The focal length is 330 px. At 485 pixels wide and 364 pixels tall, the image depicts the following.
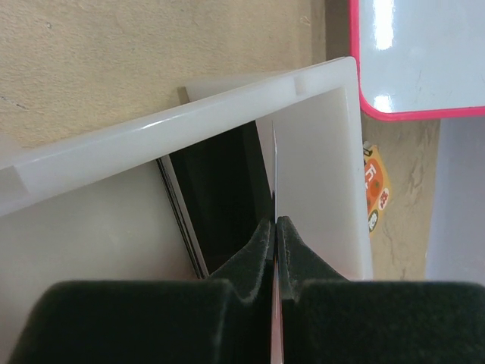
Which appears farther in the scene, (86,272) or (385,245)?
(385,245)

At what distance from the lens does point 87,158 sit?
7.8cm

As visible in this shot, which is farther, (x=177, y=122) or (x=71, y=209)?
(x=71, y=209)

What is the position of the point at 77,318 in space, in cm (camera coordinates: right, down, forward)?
(-1.6, 1.3, 3.3)

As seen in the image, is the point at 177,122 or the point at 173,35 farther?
the point at 173,35

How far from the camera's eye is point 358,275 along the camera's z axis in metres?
0.165

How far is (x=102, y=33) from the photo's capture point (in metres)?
0.148

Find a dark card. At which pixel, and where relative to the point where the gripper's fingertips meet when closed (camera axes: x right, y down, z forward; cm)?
(220, 189), offset (-2.6, -1.4, 2.2)

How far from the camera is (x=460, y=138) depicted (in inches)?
15.66

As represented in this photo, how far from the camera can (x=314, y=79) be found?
4.60 inches

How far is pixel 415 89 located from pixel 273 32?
95 mm

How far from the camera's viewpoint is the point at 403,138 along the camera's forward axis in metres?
0.328

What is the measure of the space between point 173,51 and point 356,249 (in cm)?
13.4

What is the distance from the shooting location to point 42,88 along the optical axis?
0.454 ft

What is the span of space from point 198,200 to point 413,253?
0.343 metres

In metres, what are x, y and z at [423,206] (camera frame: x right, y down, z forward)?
(0.228, 0.031, 0.392)

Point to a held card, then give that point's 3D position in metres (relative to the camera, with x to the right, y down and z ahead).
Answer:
(275, 186), at (0.018, 0.003, 0.171)

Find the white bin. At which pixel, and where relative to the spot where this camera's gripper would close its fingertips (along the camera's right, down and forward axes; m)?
(149, 132), offset (-0.038, -0.030, -0.063)

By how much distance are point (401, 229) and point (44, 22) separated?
1.202 ft

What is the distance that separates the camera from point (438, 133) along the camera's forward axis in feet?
1.274
